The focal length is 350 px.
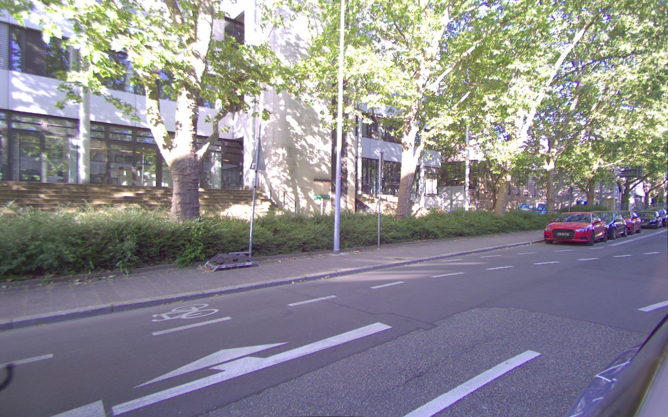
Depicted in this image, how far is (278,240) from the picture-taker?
31.7ft

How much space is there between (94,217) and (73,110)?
42.3ft

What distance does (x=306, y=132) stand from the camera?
19.9 meters

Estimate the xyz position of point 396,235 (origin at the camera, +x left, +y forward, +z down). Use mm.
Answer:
(-2442, 12695, 1079)

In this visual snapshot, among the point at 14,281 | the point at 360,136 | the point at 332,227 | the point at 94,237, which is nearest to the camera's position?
the point at 14,281

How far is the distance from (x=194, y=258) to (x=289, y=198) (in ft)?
37.2

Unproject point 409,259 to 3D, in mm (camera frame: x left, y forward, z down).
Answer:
(-2298, 9946, 1526)

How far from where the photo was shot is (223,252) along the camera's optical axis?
856 centimetres

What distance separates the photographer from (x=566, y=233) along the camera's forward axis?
14805mm

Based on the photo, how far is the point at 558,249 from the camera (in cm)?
1270

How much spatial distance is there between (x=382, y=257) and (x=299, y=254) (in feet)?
7.96

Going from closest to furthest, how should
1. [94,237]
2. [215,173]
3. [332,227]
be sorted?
1. [94,237]
2. [332,227]
3. [215,173]

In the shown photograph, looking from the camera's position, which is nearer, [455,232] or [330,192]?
[455,232]

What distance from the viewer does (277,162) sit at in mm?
19065

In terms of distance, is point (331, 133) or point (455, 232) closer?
point (455, 232)

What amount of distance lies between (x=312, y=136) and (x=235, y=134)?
5.28 meters

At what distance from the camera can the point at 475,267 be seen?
348 inches

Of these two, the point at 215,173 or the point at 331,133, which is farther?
the point at 215,173

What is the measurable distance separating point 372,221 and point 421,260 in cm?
320

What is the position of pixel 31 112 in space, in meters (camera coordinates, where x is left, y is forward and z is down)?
(13.82, 16.02, -4.11)

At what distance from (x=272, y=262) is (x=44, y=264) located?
4494mm

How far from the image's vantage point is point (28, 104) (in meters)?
15.8

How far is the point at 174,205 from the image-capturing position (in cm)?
850
